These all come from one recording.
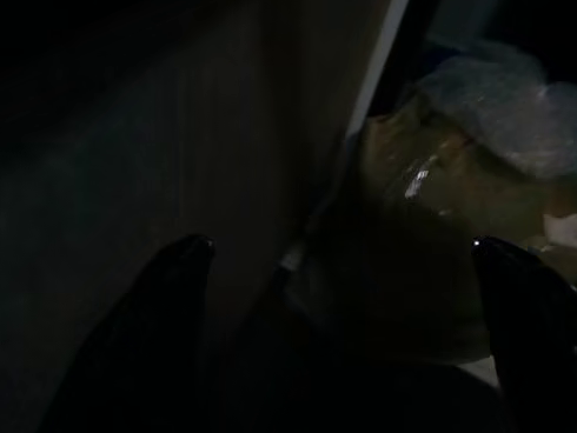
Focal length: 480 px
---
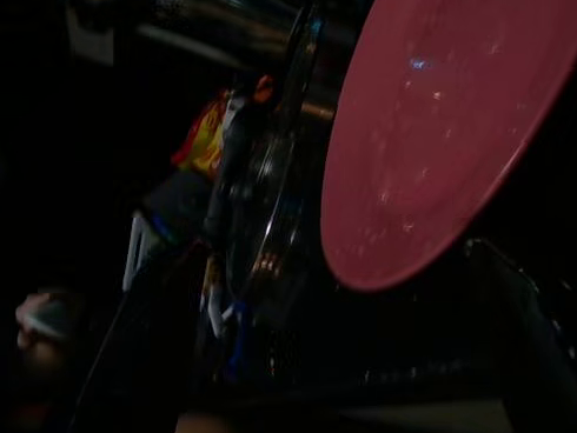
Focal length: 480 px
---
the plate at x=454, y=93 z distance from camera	20.8 centimeters
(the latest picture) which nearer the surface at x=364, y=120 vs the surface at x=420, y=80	the surface at x=420, y=80
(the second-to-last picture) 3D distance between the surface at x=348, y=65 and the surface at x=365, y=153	14.4 centimeters
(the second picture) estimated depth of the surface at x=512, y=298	8.3 centimeters
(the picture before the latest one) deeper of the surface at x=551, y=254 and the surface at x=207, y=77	the surface at x=551, y=254
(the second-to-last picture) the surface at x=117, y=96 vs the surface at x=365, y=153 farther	the surface at x=365, y=153
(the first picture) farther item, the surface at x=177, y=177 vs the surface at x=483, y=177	the surface at x=483, y=177
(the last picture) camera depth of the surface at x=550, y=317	7.2 centimeters
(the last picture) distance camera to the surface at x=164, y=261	9.2 centimeters
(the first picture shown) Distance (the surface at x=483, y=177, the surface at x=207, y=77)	53.7 centimeters
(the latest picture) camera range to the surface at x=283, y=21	44.9 centimeters
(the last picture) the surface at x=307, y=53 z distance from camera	42.3 centimeters
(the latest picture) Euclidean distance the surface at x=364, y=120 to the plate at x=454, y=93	7.7 centimeters
